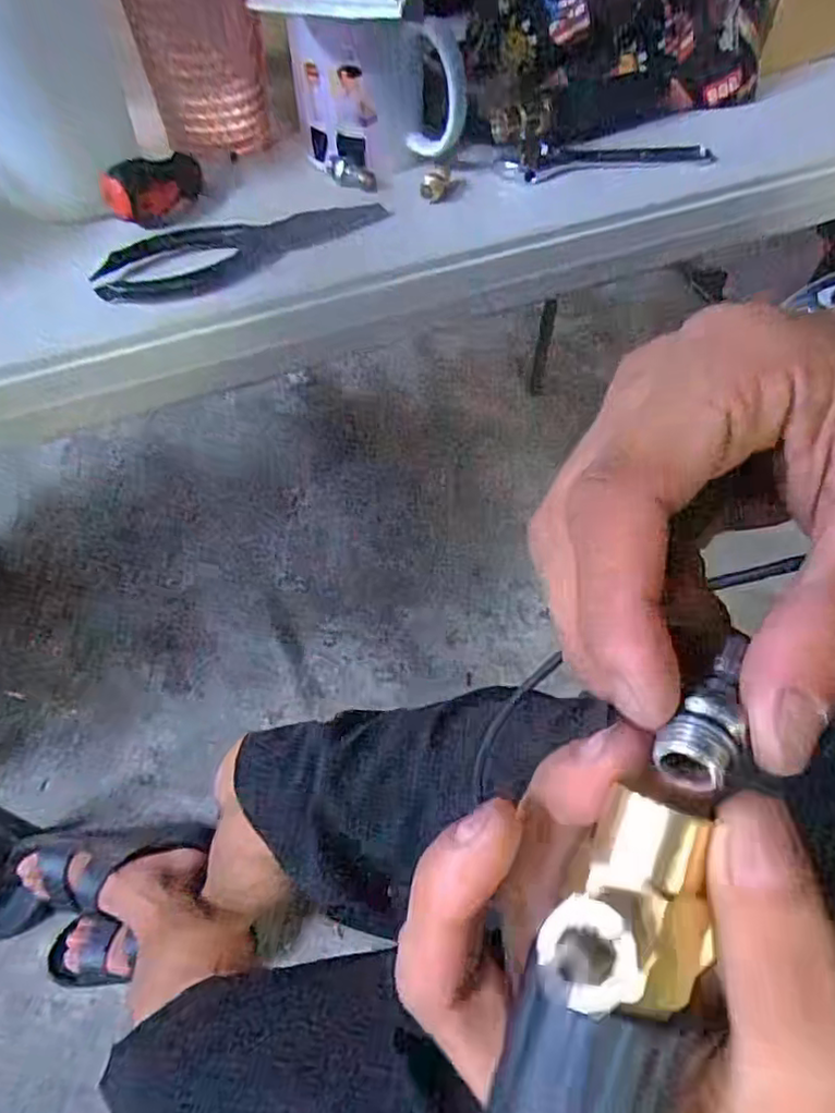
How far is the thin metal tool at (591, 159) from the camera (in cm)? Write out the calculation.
Edges: (501, 169), (705, 147)
Real span across the view ≈ 13.8 cm
Span in the image = √((705 - 501)² + (169 - 147)²) = 205 px
Focal length ≈ 670 px
Depth = focal length × real span / span in the image = 670 × 13.8 / 205 = 45.1 cm
